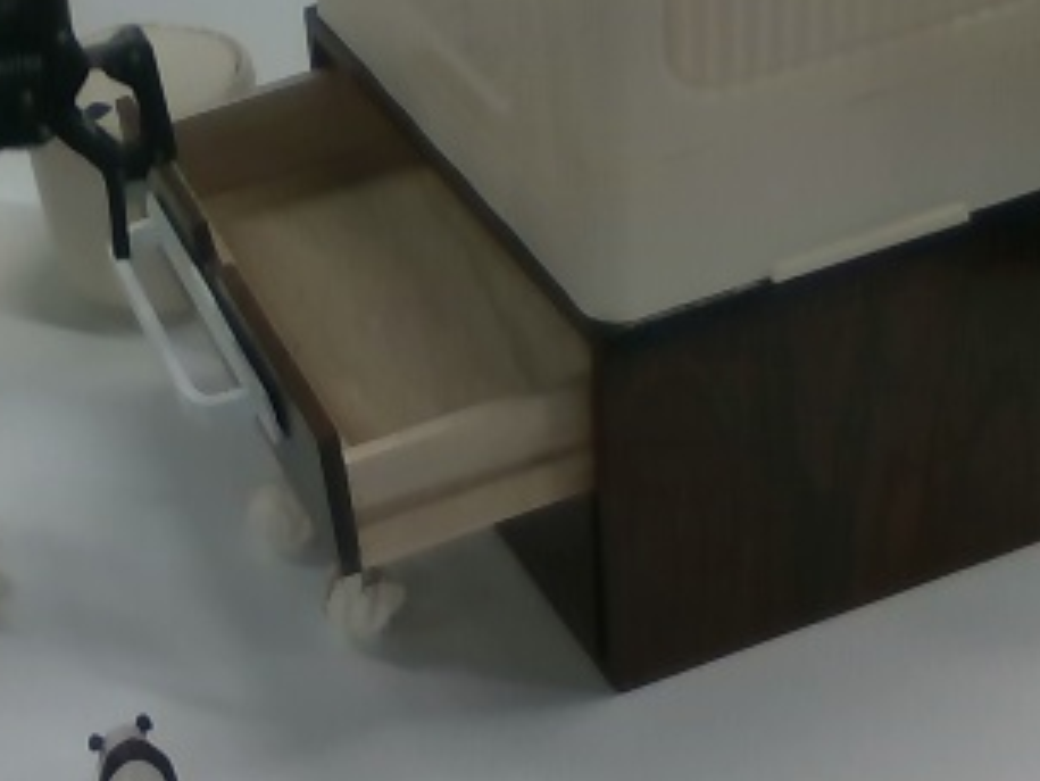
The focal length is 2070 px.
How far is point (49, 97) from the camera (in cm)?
90.2
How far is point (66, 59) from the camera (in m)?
0.904
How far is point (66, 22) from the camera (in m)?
0.894
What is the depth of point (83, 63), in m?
0.907
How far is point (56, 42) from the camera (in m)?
0.903
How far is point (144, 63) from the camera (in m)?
0.909
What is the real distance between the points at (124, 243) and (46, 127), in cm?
6.9
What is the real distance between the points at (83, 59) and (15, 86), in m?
0.032
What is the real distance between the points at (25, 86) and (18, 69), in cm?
1.0
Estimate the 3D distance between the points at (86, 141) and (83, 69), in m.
0.032
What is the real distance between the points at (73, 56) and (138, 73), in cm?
3.0
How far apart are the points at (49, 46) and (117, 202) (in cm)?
8.0
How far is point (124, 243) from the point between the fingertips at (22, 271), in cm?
4.9
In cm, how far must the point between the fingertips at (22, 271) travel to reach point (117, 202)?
5.6
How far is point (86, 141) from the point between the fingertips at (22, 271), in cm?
7.5
